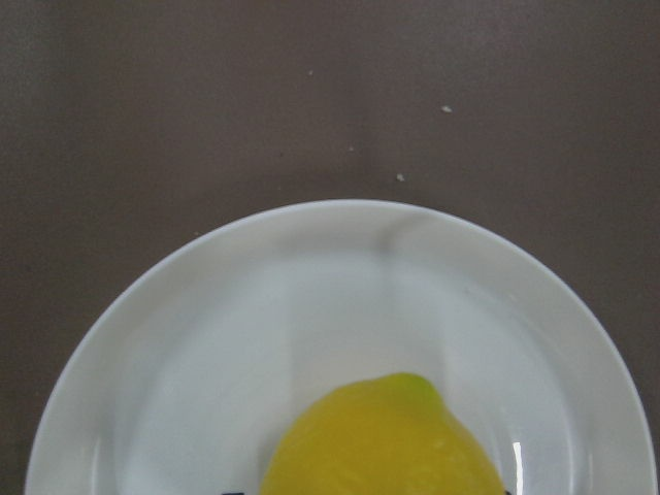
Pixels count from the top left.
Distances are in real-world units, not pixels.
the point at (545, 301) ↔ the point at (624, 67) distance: 0.088 m.
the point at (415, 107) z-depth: 0.160 m.
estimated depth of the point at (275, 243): 0.147 m.
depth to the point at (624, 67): 0.165 m.
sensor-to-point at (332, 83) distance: 0.158 m.
